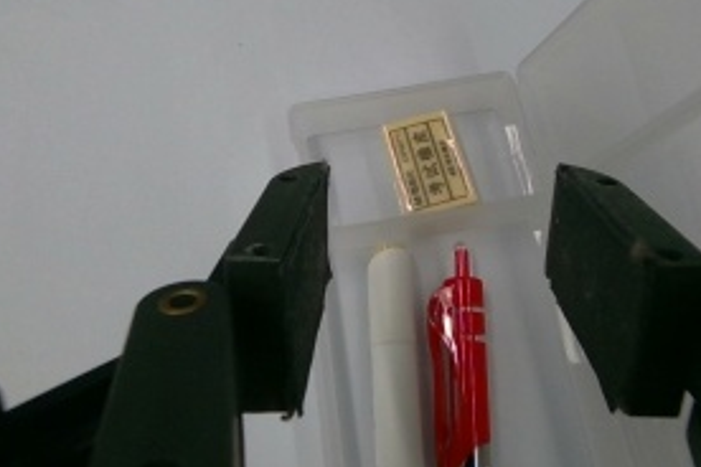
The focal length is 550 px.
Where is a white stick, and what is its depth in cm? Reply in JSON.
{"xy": [394, 356], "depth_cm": 15.3}
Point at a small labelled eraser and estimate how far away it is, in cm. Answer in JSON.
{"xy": [427, 161], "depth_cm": 16.7}
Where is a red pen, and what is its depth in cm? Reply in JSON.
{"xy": [460, 366], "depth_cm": 14.8}
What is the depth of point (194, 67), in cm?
20.2
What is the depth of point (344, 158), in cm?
18.5
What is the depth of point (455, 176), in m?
0.165
